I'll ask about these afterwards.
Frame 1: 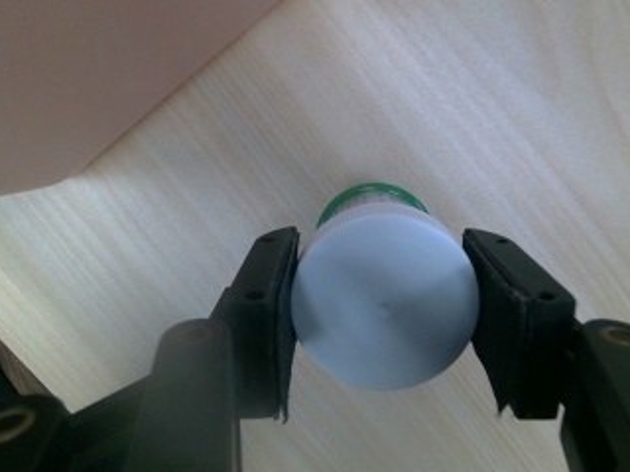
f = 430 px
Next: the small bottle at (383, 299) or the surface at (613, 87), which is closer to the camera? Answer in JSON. {"result": "small bottle at (383, 299)"}
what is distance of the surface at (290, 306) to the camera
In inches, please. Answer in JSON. {"result_in": 3.5}
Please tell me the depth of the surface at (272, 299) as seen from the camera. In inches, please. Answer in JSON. {"result_in": 3.0}
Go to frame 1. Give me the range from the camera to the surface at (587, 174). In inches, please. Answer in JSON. {"result_in": 5.8}
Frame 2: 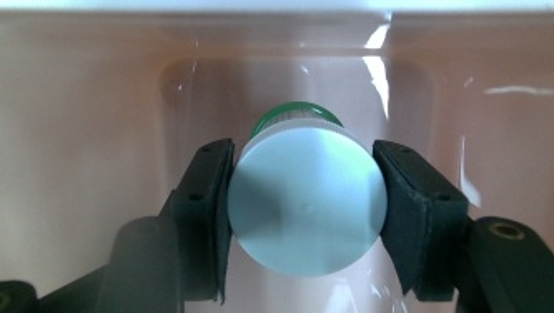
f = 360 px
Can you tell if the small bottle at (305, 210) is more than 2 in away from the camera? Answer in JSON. {"result": true}
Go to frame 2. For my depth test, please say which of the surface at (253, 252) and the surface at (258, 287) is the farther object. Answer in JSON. {"result": "surface at (258, 287)"}
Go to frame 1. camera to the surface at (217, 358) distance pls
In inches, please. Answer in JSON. {"result_in": 2.6}
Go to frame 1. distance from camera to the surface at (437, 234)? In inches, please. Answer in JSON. {"result_in": 3.3}
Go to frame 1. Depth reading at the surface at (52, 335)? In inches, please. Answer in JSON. {"result_in": 7.5}
